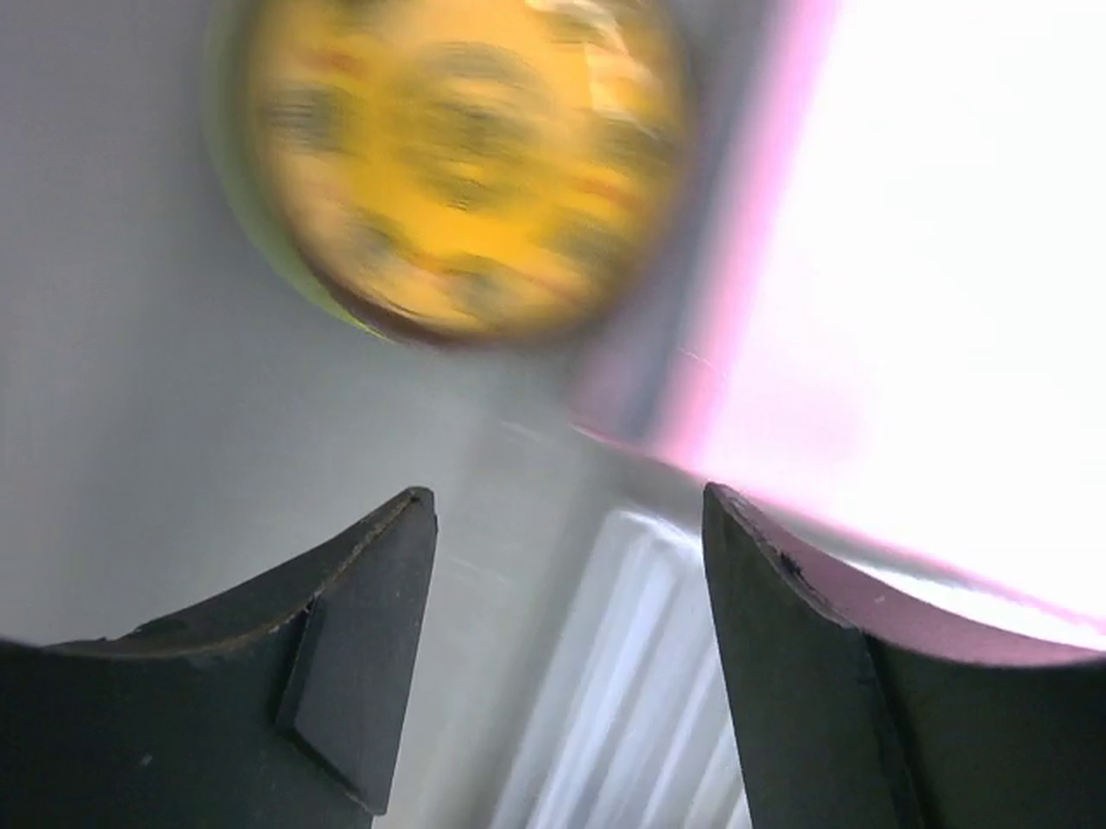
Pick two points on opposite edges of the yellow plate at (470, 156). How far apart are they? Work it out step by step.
Actual size ≈ 15.0 cm
Opposite edges: (263, 170), (678, 170)
Size in pixels = 678 - 263 = 415 px
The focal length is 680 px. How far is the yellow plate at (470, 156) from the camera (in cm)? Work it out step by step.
Distance from the camera = focal length · actual size / size in pixels = 680 · 15.0 / 415 = 24.6 cm
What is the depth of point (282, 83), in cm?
21.1
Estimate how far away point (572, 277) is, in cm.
26.1
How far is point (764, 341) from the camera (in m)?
0.24
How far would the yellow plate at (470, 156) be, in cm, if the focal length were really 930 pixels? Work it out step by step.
Distance from the camera = focal length · actual size / size in pixels = 930 · 15.0 / 415 = 33.6 cm
